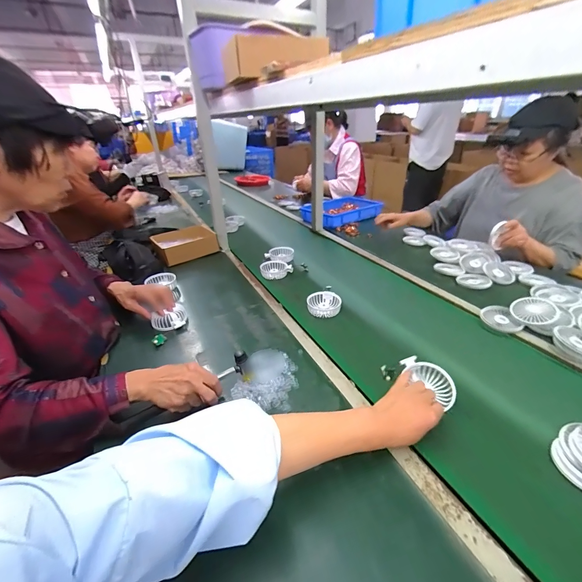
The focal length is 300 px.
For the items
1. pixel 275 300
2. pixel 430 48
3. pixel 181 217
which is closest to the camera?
pixel 430 48

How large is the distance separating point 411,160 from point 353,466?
269.5 centimetres

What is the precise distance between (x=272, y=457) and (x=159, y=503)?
4.43 inches

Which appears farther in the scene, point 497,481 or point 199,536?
point 497,481

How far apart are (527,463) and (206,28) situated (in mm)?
1239

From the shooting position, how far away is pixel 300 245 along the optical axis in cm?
137.5

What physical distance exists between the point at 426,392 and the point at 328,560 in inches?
10.46

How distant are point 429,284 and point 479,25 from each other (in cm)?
72.3

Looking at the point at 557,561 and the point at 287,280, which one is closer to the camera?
the point at 557,561

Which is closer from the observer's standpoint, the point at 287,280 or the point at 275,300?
the point at 275,300

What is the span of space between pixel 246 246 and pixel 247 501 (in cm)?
116.5

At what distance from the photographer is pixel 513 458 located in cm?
49.6

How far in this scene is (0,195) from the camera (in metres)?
0.549

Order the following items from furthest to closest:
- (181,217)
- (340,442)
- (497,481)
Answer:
(181,217) > (497,481) > (340,442)

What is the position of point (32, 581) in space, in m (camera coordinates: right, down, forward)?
(-0.155, 0.174, 0.180)

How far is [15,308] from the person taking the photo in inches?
20.83

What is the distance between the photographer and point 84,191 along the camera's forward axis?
1380mm

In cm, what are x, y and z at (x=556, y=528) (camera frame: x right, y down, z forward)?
(39.1, 35.0, 44.3)

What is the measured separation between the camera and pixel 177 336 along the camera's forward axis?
745 millimetres

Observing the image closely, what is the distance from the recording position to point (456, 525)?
1.244 ft

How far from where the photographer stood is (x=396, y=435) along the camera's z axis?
16.82 inches

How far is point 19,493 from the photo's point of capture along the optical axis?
0.214 meters

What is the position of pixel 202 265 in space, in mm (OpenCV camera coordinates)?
(-330, -95, 1118)
